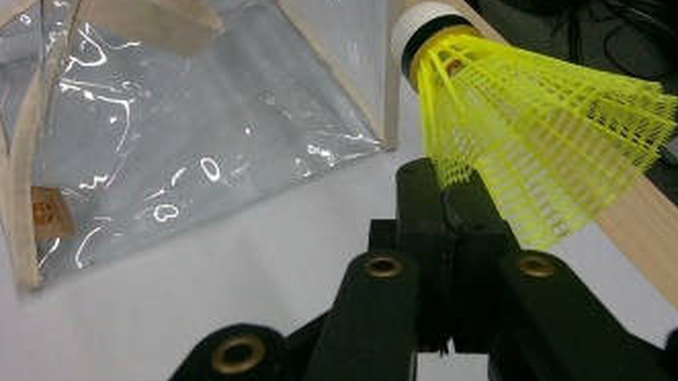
To get the yellow shuttlecock out of the picture by the shortest sideways route, do I slide it right or left?
right
Would the small brown tag at pixel [52, 218] be in the half of this photo touching the neighbouring image if the neighbour went on the left?
yes
Suppose the picture is mirrored left-to-right. Is the yellow shuttlecock then to the right or left of the small brown tag at pixel [52, 218]?
left
In a Cartesian frame with y pointing up over the image, would subtracting the y of the yellow shuttlecock from the y of the small brown tag at pixel [52, 218] give a positive or negative number?
negative
With the camera turning leftward, would whatever is at the centre of the current view leave the shot earlier or later than the bag at pixel [185, 72]?
earlier
